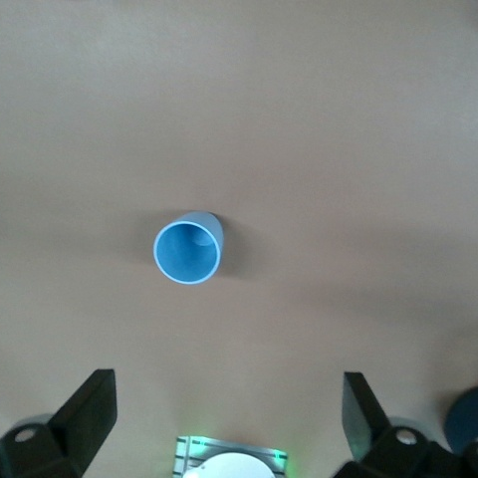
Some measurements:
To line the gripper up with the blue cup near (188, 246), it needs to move 82 millimeters left.
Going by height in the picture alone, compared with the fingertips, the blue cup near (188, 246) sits higher.
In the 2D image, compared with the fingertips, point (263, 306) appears higher.
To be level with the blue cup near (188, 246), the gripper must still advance 377 millimeters.
